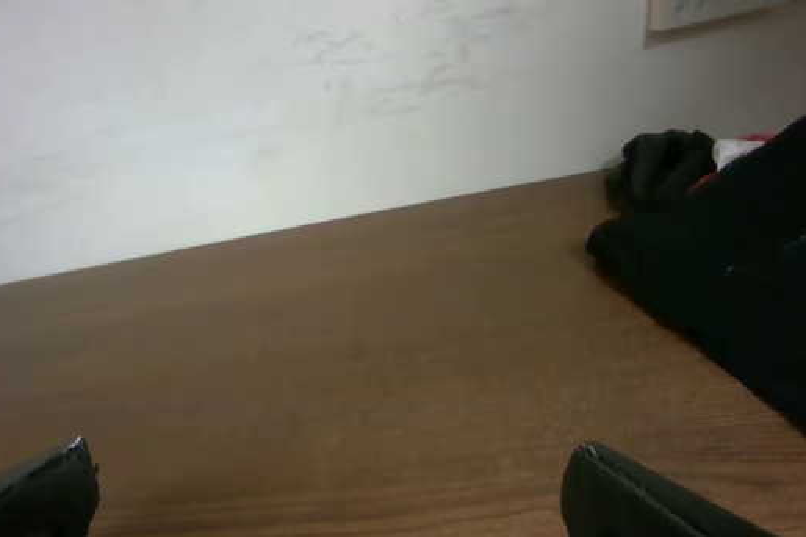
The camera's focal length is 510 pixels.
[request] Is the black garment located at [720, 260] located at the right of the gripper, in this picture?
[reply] Yes
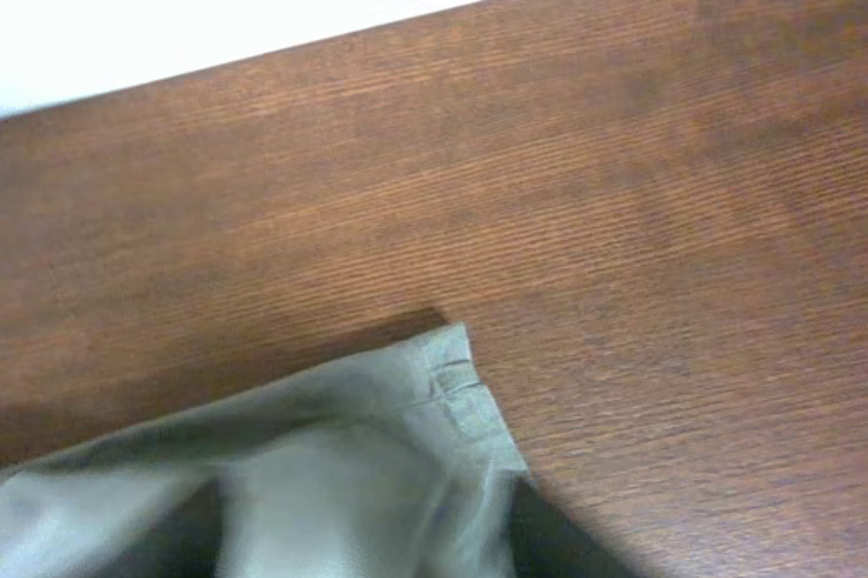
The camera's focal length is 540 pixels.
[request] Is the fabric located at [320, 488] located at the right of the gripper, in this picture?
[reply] No
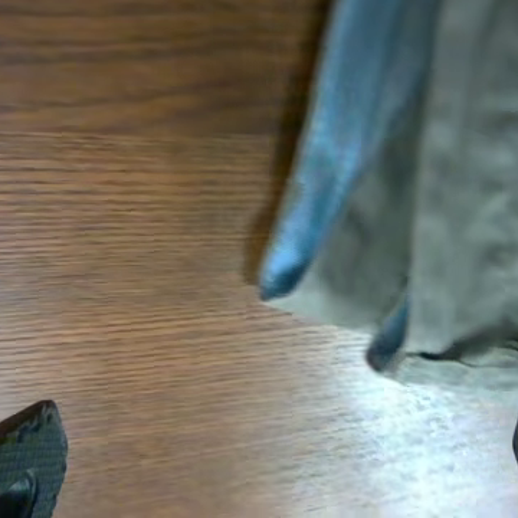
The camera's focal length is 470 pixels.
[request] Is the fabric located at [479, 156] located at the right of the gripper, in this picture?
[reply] Yes
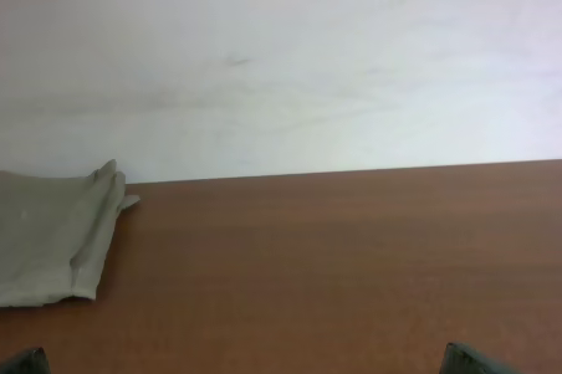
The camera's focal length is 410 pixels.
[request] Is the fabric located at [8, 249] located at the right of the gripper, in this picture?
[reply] No
